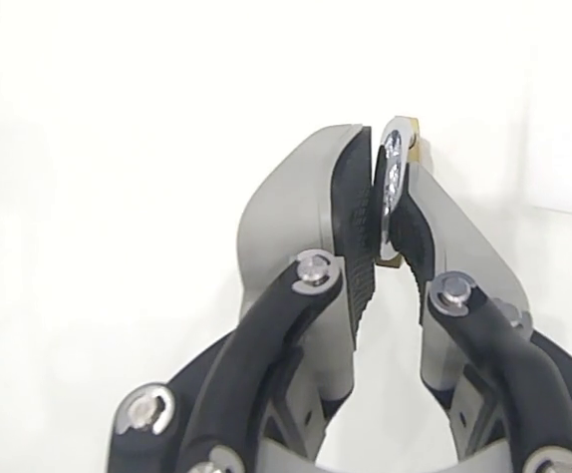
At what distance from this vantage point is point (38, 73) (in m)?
0.211

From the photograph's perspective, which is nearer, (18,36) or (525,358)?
(525,358)

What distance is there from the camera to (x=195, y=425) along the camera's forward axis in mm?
74

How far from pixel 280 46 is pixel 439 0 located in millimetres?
62

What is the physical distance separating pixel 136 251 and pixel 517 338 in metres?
0.156

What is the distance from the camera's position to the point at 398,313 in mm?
171

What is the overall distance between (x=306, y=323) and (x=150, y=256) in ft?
0.409

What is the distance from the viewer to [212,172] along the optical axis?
0.189m

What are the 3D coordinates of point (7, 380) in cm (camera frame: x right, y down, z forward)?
(-11.2, 5.8, 22.4)

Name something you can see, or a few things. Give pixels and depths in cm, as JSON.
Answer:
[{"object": "lock", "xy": [397, 149], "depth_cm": 11.5}]

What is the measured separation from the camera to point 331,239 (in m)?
0.096

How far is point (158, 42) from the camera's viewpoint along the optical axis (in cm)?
19.3

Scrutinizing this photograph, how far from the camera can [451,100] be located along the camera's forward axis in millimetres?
158

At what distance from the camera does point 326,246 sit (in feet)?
0.316

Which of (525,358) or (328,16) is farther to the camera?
(328,16)

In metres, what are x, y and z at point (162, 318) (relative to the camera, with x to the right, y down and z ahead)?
(-0.046, 0.031, 0.200)

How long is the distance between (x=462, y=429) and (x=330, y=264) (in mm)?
40

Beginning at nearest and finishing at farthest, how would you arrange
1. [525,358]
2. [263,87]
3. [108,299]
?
[525,358], [263,87], [108,299]
